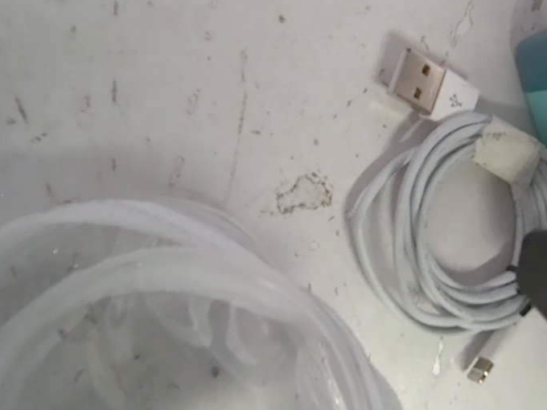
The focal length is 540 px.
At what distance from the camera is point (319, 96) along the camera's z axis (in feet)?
0.450

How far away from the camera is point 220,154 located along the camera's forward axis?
0.434 ft

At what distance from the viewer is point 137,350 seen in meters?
0.130

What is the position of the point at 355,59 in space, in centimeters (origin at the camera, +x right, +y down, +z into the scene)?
(2.2, -3.5, 13.9)

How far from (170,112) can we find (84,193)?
0.079ft

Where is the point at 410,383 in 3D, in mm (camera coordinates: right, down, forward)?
(39, 47, 147)

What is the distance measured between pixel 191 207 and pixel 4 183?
0.036m

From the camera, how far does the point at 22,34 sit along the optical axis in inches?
4.83

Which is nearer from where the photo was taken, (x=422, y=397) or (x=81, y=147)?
(x=81, y=147)

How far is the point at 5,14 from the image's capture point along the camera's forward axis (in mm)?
122

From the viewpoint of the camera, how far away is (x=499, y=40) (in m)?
0.149

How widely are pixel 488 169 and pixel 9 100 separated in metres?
0.115

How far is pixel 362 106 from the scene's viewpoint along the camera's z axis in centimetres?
14.0

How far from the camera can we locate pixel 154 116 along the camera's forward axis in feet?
0.422

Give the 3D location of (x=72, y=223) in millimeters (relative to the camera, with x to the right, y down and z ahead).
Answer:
(-40, 4, 125)

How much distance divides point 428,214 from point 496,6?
61mm

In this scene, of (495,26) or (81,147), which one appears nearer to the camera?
(81,147)

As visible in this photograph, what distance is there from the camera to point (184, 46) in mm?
130

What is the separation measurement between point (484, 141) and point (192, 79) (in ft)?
0.250

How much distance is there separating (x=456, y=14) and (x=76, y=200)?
10.5cm
